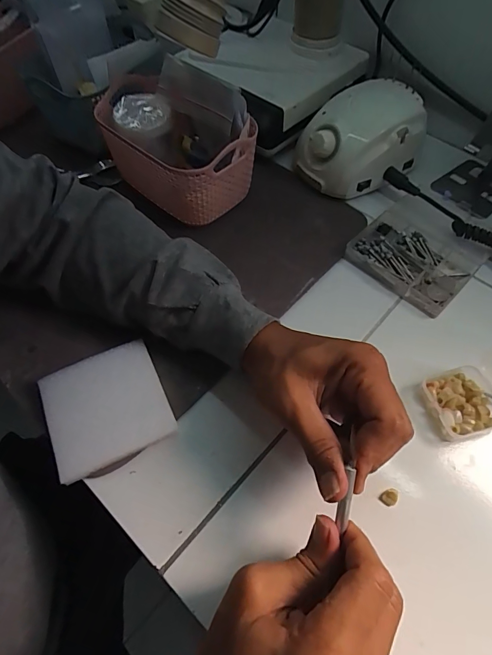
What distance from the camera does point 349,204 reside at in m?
0.465

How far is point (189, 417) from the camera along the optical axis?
33.1 cm

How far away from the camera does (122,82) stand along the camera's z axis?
441mm

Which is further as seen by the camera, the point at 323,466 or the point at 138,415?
the point at 138,415

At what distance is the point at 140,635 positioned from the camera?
19.91 inches

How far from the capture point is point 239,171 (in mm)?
408

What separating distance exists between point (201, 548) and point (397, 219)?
0.392 metres

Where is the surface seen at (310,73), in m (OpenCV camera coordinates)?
(0.083, -0.329, 0.495)

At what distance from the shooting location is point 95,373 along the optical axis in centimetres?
33.2

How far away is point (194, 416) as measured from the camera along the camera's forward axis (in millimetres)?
332

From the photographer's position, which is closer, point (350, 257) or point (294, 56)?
point (350, 257)

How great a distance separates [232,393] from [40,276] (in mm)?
199

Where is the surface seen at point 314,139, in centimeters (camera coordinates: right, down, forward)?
(7.7, -21.1, 42.7)

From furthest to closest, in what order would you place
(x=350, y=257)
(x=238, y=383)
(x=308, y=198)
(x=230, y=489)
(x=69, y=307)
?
1. (x=308, y=198)
2. (x=350, y=257)
3. (x=69, y=307)
4. (x=238, y=383)
5. (x=230, y=489)

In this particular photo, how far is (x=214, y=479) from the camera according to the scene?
306mm

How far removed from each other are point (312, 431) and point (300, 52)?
1.595ft

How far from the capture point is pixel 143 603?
20.78 inches

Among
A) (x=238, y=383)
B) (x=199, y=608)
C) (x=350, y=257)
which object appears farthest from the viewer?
(x=350, y=257)

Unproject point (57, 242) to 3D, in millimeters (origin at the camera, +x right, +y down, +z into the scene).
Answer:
(-161, -72, 325)

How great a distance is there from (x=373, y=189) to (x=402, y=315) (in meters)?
0.174

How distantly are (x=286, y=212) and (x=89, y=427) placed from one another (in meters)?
0.320

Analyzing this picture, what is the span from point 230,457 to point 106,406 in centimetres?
11.1

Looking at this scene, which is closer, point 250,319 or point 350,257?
point 250,319
